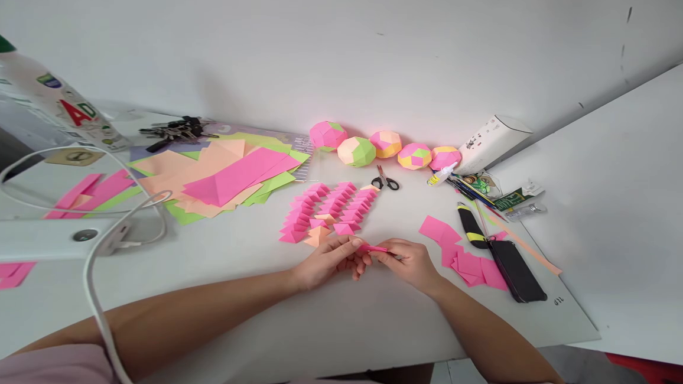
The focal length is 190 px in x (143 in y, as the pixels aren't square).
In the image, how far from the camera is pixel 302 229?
1.168ft

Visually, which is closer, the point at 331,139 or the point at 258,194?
the point at 258,194

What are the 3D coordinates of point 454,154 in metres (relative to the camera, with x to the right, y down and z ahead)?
(0.311, -0.137, 0.481)

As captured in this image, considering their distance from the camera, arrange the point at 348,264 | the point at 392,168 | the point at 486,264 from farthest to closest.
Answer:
the point at 392,168, the point at 486,264, the point at 348,264

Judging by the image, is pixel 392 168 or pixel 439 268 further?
pixel 392 168

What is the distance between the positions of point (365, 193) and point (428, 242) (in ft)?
0.635

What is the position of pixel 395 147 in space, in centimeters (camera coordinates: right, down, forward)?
(14.0, -15.2, 47.1)

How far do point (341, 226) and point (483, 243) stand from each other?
32.1 cm

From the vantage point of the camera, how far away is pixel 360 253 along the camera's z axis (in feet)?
0.982

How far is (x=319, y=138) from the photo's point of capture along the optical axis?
469mm

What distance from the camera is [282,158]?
0.473 m

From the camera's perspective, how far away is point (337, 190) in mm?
419

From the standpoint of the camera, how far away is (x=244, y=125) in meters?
0.546

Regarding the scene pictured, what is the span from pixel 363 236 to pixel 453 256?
0.196 metres

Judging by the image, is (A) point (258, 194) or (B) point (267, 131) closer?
(A) point (258, 194)

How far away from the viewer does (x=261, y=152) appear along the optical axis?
478 millimetres

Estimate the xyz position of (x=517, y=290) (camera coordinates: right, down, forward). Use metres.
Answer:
(0.335, 0.250, 0.306)

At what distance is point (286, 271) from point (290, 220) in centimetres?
11.9

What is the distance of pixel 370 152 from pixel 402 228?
242 millimetres

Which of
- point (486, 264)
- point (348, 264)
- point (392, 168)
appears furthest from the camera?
point (392, 168)

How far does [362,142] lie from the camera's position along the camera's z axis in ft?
1.408

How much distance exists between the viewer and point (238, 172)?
0.430 metres

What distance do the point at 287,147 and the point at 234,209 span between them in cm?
23.9
